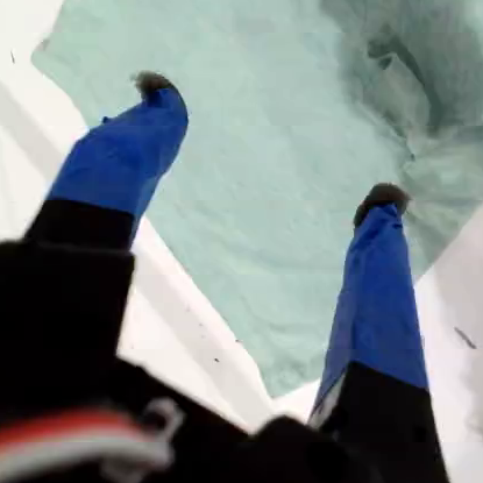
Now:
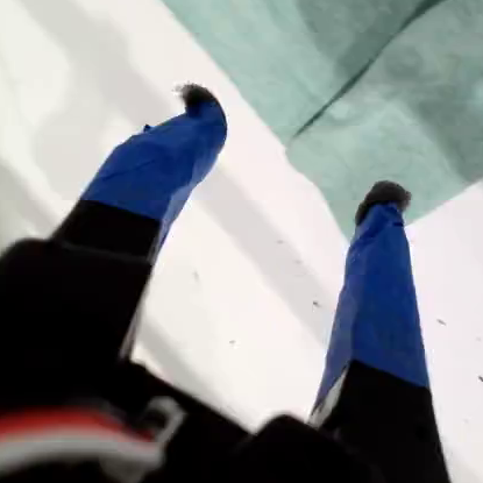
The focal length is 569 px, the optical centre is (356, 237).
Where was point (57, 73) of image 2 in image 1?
[16, 181]
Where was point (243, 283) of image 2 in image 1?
[153, 335]
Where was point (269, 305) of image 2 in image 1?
[173, 352]
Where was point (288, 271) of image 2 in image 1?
[184, 320]
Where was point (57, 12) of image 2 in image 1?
[19, 139]
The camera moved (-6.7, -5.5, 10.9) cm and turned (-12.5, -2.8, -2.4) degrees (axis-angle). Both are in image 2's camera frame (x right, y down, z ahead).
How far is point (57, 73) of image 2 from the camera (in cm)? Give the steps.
In image 1: (16, 181)
Lens distortion: small
Corrected for the turn = (16, 181) rotated by (12.5, 2.8, 2.4) degrees = (43, 40)
Shift in y = 40 - 73 = -33 px
Pixels from centre = 40 - 237 = -197 px
Depth = (focal length * move down - pixels from centre * move ahead) / shift = (569 * (-5.5) - (-197) * 10.9) / (-33) = (-3129.5 - (-2147.3)) / (-33) = -982.2 / (-33) = 29.8 cm
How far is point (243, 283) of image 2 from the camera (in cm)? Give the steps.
In image 1: (153, 335)
Lens distortion: small
Corrected for the turn = (153, 335) rotated by (12.5, 2.8, 2.4) degrees = (185, 202)
Shift in y = 202 - 283 = -81 px
Pixels from centre = 202 - 237 = -35 px
Depth = (focal length * move down - pixels from centre * move ahead) / shift = (569 * (-5.5) - (-35) * 10.9) / (-81) = (-3129.5 - (-381.5)) / (-81) = -2748 / (-81) = 33.9 cm
